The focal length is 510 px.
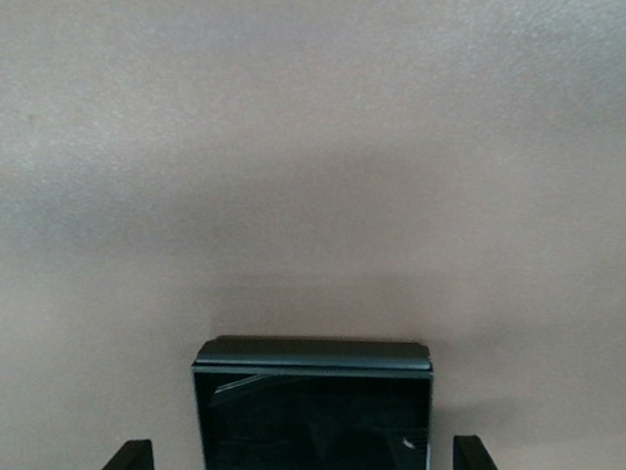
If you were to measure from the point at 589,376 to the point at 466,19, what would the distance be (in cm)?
11.2

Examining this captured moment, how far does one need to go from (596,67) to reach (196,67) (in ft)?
0.353

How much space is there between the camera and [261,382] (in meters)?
0.146

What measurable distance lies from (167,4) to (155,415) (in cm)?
12.9

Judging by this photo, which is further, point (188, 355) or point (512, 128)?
point (188, 355)

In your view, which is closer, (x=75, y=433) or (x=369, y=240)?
(x=369, y=240)

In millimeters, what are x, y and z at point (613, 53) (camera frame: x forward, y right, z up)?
(130, 78, 47)

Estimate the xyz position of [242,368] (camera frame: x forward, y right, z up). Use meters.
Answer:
(0.145, -0.020, -0.038)

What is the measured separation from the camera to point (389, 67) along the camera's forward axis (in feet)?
0.454

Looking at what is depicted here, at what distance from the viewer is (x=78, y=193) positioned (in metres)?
0.158

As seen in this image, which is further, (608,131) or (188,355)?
(188,355)

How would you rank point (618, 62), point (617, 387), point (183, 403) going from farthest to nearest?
point (183, 403) > point (617, 387) > point (618, 62)

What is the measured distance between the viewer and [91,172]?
15.6 cm

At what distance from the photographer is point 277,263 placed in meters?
0.155

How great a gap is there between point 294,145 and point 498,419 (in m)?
0.108

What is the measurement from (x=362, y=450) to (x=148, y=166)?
0.347 ft

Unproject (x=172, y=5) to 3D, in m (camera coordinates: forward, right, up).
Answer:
(0.142, -0.038, 0.062)

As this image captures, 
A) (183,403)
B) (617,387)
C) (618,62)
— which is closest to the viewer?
(618,62)

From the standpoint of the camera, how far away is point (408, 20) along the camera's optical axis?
135mm

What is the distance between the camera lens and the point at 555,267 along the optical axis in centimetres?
14.5

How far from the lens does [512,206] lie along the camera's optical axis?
0.142 metres

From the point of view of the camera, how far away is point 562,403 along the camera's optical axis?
154 millimetres

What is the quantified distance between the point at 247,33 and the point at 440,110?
2.22 inches
